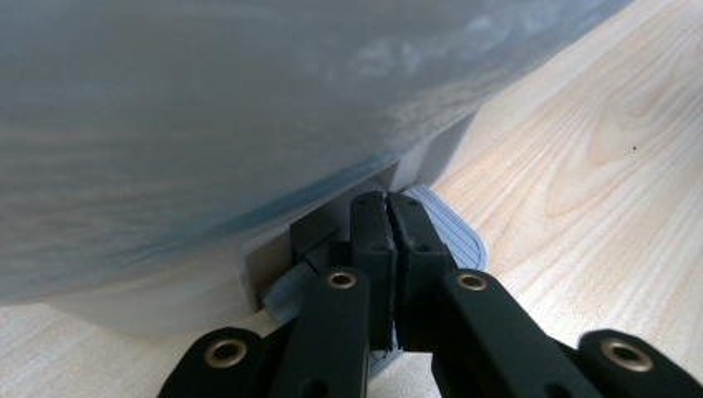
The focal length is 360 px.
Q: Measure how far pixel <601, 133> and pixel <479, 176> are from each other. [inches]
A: around 2.9 inches
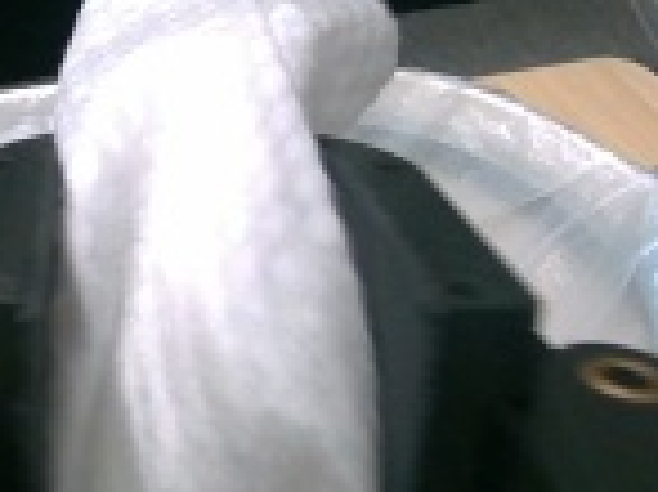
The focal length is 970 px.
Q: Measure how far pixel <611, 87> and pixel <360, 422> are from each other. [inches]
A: around 22.0 inches
